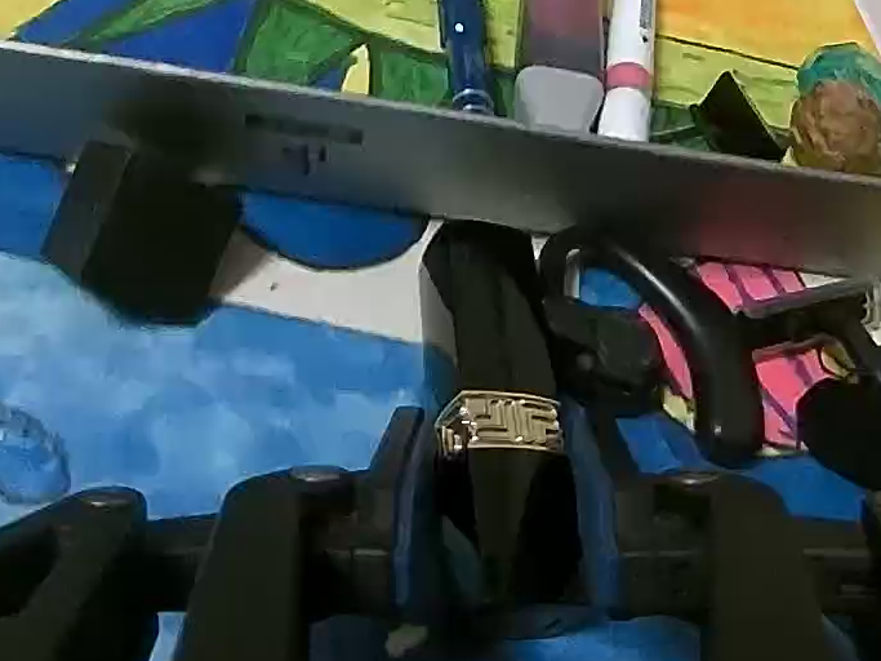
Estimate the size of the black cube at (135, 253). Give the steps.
Actual size ≈ 3.2 cm
Edge pixels: (114, 312), (170, 157)
Size in the image = √((170 - 114)² + (312 - 157)²) = 165 px
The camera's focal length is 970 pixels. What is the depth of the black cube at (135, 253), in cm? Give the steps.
Depth = focal length × actual size / size in the image = 970 × 3.2 / 165 = 18.8 cm
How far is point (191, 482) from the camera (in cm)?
15.8
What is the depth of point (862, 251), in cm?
22.2
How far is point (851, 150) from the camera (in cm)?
23.4
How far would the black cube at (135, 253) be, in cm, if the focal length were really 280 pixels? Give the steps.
Depth = focal length × actual size / size in the image = 280 × 3.2 / 165 = 5.4 cm
